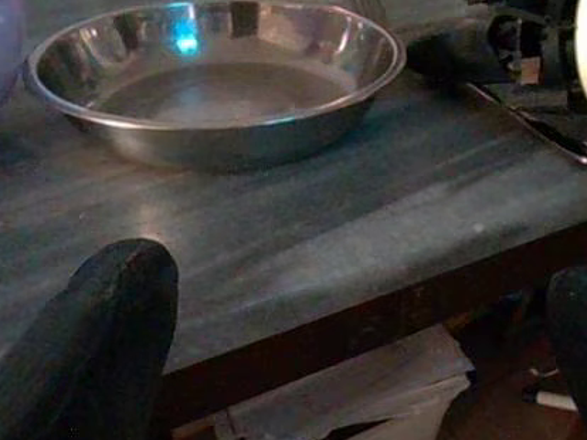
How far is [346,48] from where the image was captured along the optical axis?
0.284 m

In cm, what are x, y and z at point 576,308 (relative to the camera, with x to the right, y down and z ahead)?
(4.5, 1.4, 9.0)

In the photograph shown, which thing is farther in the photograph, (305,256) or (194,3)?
(194,3)

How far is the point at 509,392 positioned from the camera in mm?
967

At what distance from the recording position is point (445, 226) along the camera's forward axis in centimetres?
19.4

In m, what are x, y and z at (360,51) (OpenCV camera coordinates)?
(0.033, -0.080, 0.279)

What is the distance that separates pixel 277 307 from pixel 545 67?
0.145 m

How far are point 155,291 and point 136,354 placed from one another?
11mm

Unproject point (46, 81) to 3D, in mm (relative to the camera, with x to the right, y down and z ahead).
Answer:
(-96, -54, 232)

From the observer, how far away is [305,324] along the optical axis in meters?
0.169

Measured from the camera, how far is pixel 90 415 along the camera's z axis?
0.067m

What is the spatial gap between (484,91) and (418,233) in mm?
109

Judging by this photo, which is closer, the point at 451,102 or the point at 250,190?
the point at 250,190

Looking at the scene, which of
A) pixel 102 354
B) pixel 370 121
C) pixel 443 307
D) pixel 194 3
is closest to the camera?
pixel 102 354

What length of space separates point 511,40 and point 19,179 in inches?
7.96

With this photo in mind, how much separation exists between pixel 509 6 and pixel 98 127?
167 millimetres

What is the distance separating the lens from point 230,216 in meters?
0.201

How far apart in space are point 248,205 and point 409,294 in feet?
0.211

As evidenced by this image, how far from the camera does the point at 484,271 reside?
0.637ft

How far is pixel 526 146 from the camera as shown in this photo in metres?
0.227

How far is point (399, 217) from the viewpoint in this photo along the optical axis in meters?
0.198

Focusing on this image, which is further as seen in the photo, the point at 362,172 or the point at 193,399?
the point at 362,172

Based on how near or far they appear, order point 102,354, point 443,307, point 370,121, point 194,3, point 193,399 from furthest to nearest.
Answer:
1. point 194,3
2. point 370,121
3. point 443,307
4. point 193,399
5. point 102,354
